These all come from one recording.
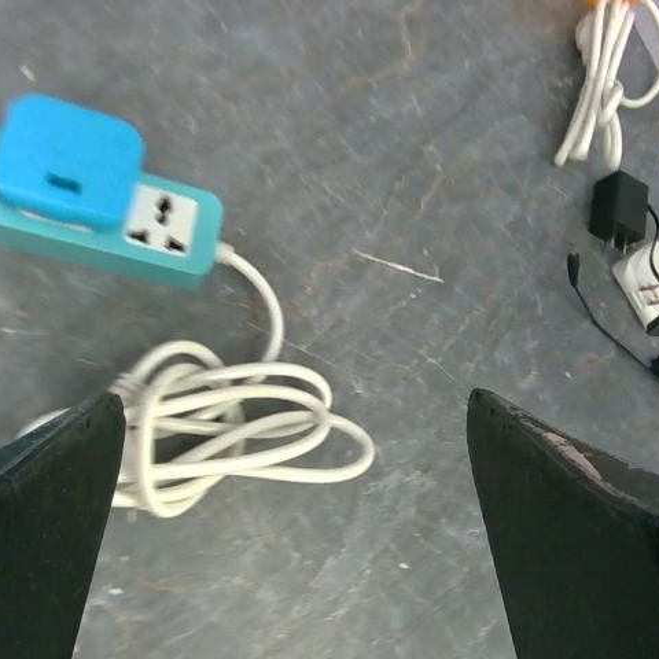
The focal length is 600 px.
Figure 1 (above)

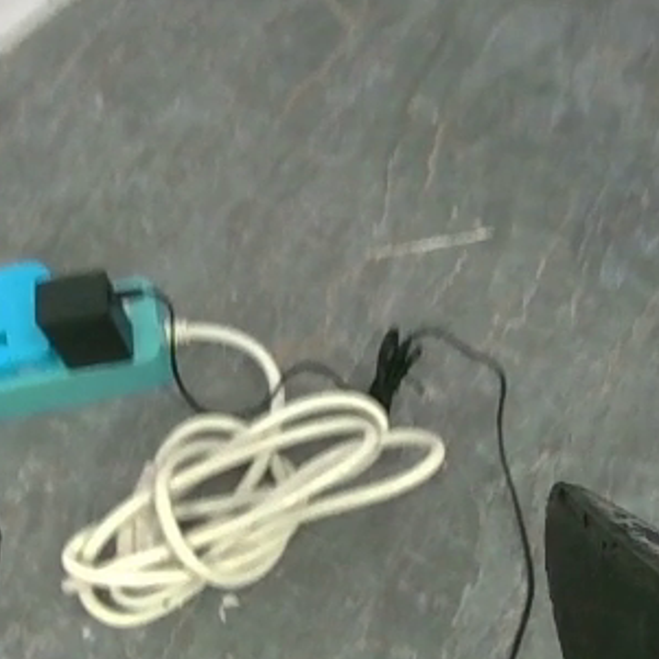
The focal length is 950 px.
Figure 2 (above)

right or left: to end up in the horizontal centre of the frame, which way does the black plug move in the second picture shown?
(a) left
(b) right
b
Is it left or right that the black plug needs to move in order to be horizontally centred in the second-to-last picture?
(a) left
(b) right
a
